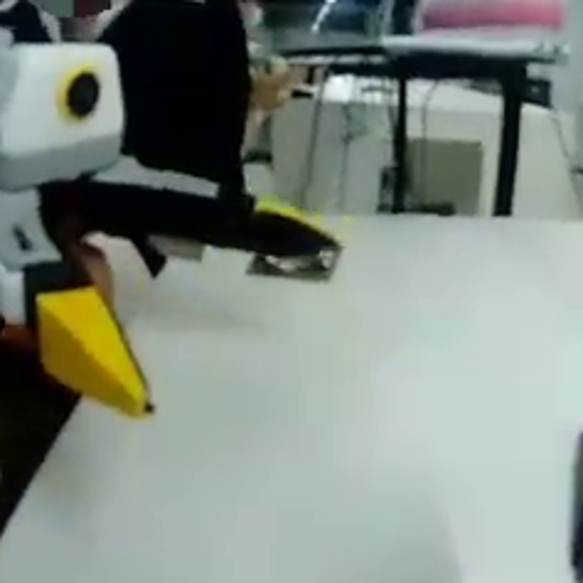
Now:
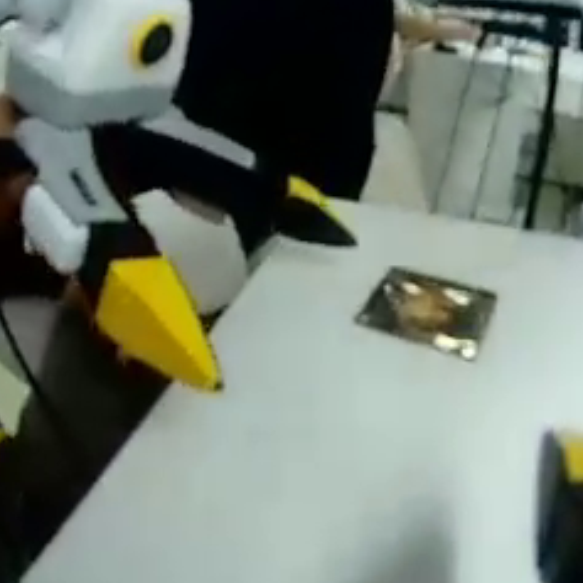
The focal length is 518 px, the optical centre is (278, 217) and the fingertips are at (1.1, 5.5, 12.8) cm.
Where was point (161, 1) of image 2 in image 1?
[87, 60]
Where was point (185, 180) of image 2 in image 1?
[151, 224]
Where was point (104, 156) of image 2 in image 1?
[49, 209]
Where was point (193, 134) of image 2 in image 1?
[152, 178]
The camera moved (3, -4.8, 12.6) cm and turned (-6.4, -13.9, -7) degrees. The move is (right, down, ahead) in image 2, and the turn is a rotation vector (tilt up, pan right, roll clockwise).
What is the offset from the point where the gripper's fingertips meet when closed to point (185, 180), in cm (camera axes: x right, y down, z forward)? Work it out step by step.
In image 1: (151, 224)
Lens distortion: too large to triangulate
Estimated depth ≈ 25.9 cm
Right of the camera = (x − centre x) × depth ÷ focal length = (185 − 278) × 25.9 ÷ 518 = -4.6 cm
Down from the camera = (y − centre y) × depth ÷ focal length = (180 − 217) × 25.9 ÷ 518 = -1.8 cm
Offset = (right, down, depth) − fingertips = (-4.6, -1.8, 25.9) − (1.1, 5.5, 12.8) = (-5.7, -7.3, 13.1) cm
Between the fingers? no
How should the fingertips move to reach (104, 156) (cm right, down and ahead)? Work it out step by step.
In image 1: (49, 209)
Lens distortion: too large to triangulate
Estimated depth ≈ 23.4 cm
Right of the camera ≈ -8.2 cm
Down from the camera ≈ -2.9 cm
Offset = (right, down, depth) − fingertips = (-8.2, -2.9, 23.4) − (1.1, 5.5, 12.8) = (-9.3, -8.4, 10.6) cm
Between the fingers? no
